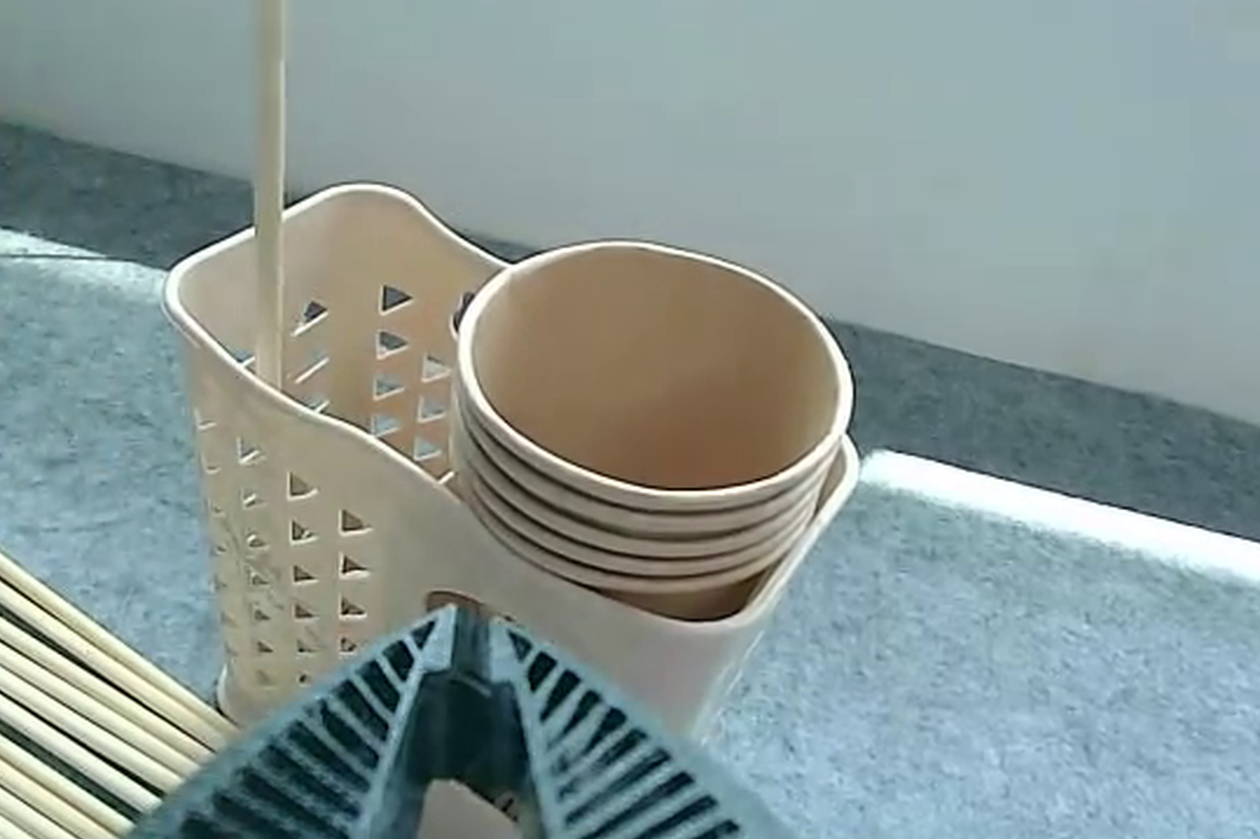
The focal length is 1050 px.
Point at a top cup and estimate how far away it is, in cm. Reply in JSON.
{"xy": [653, 377], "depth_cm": 23.5}
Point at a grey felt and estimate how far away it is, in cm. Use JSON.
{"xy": [1001, 709], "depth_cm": 37.7}
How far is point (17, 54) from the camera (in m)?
0.54
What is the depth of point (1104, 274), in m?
0.50
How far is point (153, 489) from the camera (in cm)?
39.0
